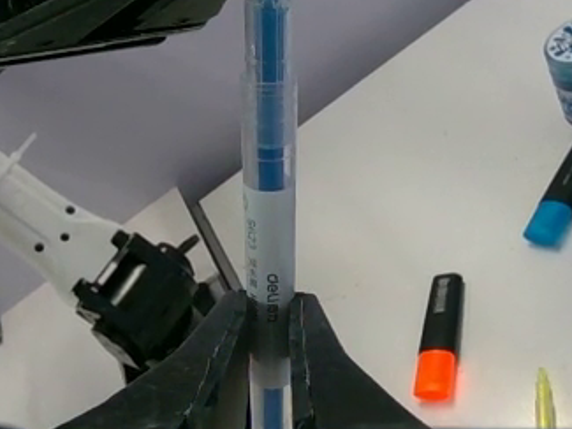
Work out how far pixel [80, 146] is from the camera's viewpoint. Round it.
78 cm

Can you tell how far pixel [124, 90] is from the camera? Round it.
77 cm

Depth-wise, pixel [97, 41] or pixel [284, 176]: which comes first?
pixel [284, 176]

How far away does pixel [18, 305] sit from the point where this was shot? Round it.
85 cm

For this image, determine the depth of pixel [0, 305]. Round it.
85 cm

Determine whether pixel [108, 37] is positioned at a distance of less than 20 cm from the camera. Return a boolean.
true

Using depth, how far is pixel [80, 146] from pixel [284, 176]? Round it.
69 cm

